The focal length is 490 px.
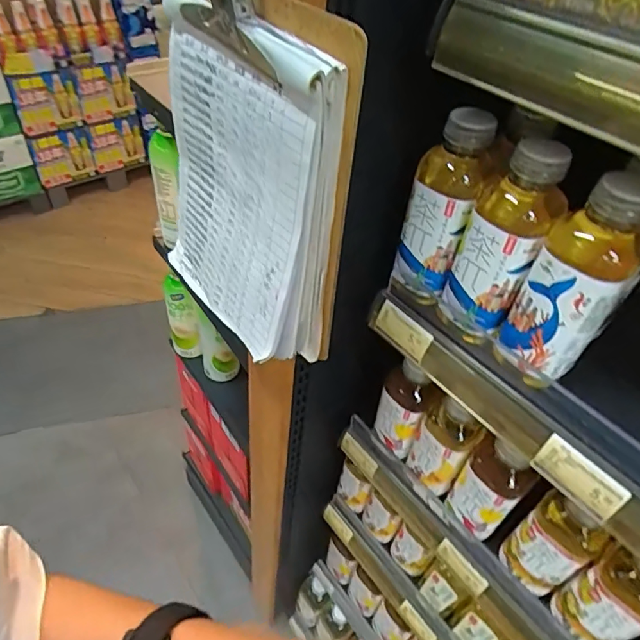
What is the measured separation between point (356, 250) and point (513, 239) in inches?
8.47

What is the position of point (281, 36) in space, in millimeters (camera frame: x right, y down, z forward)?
(-26, -189, 315)

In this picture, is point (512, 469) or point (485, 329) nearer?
point (485, 329)

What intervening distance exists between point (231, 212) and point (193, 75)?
0.383 feet

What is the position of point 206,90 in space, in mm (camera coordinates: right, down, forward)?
(-93, -189, 389)

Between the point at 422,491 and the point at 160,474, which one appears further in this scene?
the point at 160,474

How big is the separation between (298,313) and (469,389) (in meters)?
0.235

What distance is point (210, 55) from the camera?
0.371 meters

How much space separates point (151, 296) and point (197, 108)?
2.179 m

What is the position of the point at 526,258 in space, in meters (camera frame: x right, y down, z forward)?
(0.165, -0.050, 0.397)

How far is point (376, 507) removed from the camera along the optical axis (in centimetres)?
80.5

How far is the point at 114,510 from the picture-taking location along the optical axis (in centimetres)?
185.0

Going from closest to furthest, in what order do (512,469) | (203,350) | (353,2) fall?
(353,2)
(512,469)
(203,350)

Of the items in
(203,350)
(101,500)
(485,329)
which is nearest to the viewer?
(485,329)

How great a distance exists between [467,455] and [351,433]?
190 mm

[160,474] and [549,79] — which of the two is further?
[160,474]

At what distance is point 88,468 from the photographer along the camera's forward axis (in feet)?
6.137

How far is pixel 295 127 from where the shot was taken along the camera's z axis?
326 millimetres

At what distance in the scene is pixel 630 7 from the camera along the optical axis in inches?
10.65

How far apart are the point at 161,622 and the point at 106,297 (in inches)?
93.87

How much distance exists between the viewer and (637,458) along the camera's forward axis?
0.385m

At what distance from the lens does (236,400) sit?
43.20 inches

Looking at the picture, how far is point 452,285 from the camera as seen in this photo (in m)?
0.464
